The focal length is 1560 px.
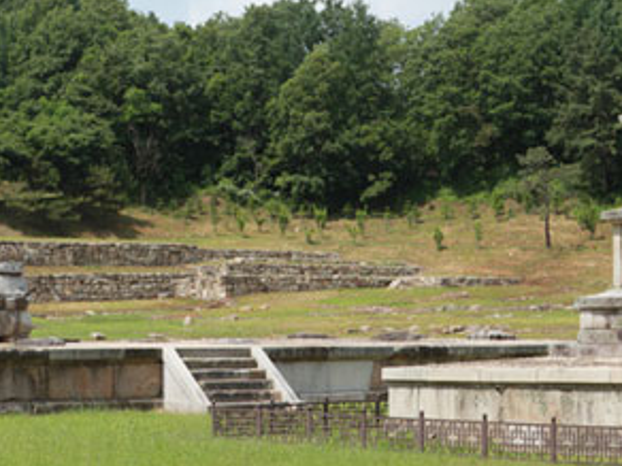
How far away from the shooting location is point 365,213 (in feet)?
256

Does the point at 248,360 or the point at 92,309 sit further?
the point at 92,309

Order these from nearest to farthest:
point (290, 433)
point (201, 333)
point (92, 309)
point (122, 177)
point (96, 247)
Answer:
point (290, 433) < point (201, 333) < point (92, 309) < point (96, 247) < point (122, 177)

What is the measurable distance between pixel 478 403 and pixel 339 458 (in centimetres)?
422

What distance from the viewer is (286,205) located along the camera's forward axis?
7941 centimetres

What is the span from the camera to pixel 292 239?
70.0 meters

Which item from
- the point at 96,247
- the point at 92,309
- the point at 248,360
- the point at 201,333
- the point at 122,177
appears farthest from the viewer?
the point at 122,177

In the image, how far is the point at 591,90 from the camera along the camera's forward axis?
7636 cm

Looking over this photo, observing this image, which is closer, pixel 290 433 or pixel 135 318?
pixel 290 433

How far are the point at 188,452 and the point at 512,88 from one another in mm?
67640

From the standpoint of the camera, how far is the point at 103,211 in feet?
244

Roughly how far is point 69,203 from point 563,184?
22.2 meters

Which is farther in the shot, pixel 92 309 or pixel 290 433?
pixel 92 309

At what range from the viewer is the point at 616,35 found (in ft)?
261

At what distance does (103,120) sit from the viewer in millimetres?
77867

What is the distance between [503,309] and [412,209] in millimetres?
37253

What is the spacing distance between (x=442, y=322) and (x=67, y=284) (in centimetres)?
1524

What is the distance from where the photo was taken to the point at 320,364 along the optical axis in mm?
23631

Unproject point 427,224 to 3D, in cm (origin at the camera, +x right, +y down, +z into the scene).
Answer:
(523, -43, 7492)

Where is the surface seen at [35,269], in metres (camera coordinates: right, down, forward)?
(-9.26, 1.25, 51.98)

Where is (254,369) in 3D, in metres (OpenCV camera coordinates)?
(-0.83, 1.93, 22.43)

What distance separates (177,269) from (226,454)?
4071cm

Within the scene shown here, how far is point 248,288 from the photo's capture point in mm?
52766
